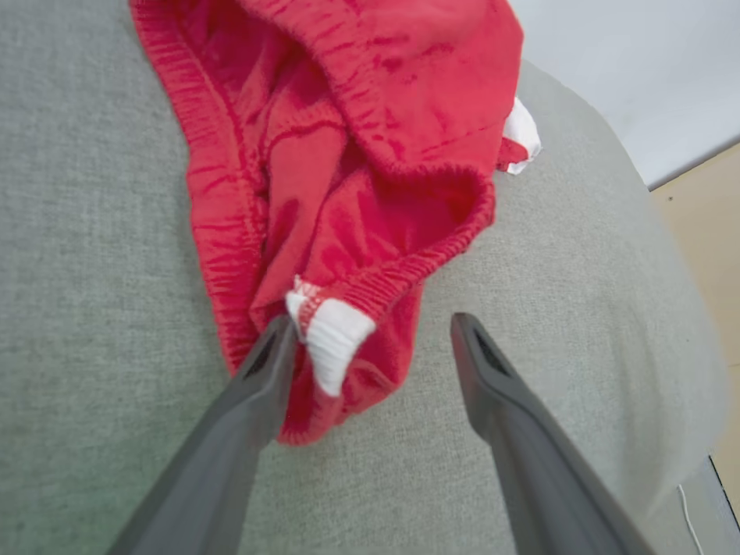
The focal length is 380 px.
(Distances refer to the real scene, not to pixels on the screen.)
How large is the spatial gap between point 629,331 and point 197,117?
0.319 meters

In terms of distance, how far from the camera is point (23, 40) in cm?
10.8

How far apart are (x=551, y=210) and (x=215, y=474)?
27.4 cm

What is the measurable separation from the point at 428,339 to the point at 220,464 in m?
0.102

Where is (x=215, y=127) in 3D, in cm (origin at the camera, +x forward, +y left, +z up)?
(12.4, 5.1, 4.9)

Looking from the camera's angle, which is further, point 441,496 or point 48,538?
point 441,496

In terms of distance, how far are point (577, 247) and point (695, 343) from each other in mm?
253

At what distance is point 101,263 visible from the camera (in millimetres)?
100

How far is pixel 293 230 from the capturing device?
10.8 cm

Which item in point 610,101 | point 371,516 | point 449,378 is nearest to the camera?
point 371,516

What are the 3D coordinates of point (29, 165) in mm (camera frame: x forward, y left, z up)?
(97, 91, 30)

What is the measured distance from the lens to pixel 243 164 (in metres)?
0.121

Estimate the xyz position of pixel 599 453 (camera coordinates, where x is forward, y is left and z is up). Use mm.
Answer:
(210, -126, -97)

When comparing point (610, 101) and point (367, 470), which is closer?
point (367, 470)

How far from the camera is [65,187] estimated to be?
10.1 cm

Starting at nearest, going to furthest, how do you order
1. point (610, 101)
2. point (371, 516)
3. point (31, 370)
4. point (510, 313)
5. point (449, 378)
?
1. point (31, 370)
2. point (371, 516)
3. point (449, 378)
4. point (510, 313)
5. point (610, 101)

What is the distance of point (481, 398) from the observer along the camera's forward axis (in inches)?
3.13

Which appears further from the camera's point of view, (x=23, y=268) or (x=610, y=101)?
(x=610, y=101)

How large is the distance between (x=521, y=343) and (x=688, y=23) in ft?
2.663

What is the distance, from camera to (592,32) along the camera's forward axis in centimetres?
62.0

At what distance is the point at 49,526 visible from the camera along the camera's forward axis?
77mm

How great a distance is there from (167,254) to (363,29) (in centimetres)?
9.1

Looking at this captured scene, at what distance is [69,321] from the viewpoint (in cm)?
9.2
